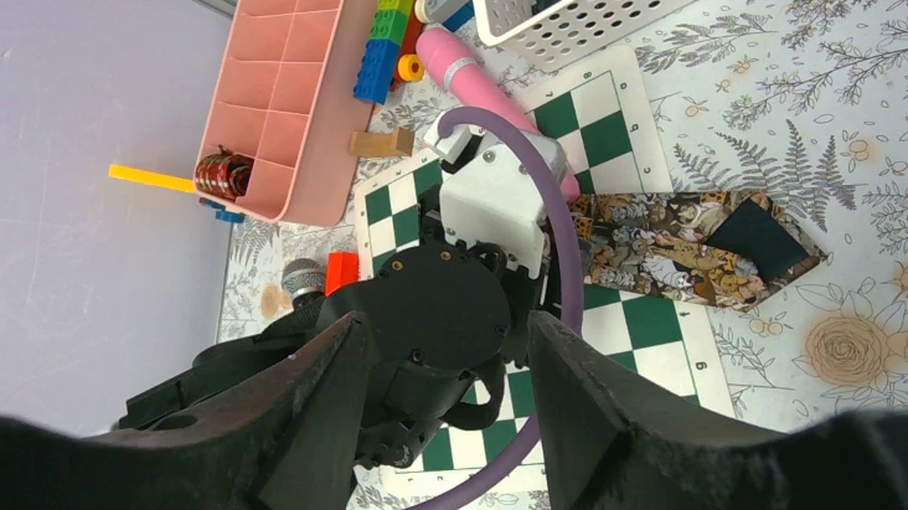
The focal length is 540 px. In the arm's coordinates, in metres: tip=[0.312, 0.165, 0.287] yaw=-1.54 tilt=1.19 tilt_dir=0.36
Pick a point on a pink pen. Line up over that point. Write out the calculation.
Pink pen: pixel (447, 58)
Where the gripper would land: (715, 347)
Error right in the image: about -0.199 m
Error up in the image: about 0.271 m
Image right, in the arm's axes = (cos(yaw), sin(yaw)) = (cos(-1.54), sin(-1.54)) = (0.031, -1.000)
Image up, in the arm's axes = (-sin(yaw), cos(yaw)) = (1.000, 0.031)
Move = error right * image right + error up * image up = -0.199 * (0.031, -1.000) + 0.271 * (1.000, 0.031) = (0.265, 0.207) m
Goal = tip + move = (0.312, 0.165) + (0.265, 0.207) = (0.577, 0.372) m
Distance to move = sqrt(0.265^2 + 0.207^2) = 0.336 m
Lined up before the move (within 0.02 m)? 0.336 >= 0.02, so no
